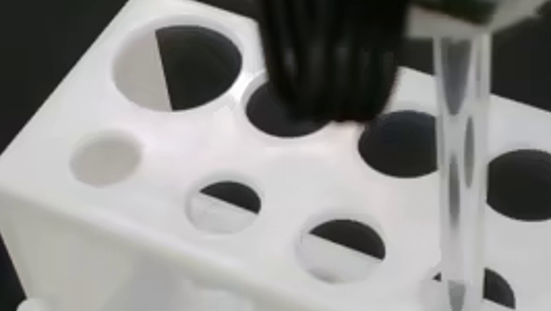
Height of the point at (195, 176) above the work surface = 3.5 inches.
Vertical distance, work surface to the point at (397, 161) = 0.0 inches.
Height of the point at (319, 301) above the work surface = 3.6 inches.
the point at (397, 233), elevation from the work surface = 3.5 inches.
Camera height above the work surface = 11.9 inches.
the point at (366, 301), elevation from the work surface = 3.6 inches.
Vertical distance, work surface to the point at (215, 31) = 3.5 inches.
